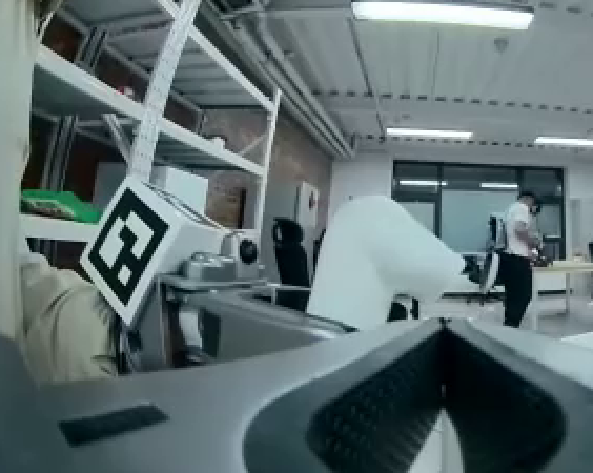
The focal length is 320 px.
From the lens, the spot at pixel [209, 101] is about 7.1 feet away.
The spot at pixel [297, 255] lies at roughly 6.5 feet from the camera.
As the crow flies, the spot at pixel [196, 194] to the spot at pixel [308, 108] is 7.4 feet.
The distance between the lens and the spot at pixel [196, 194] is 5.2 feet.
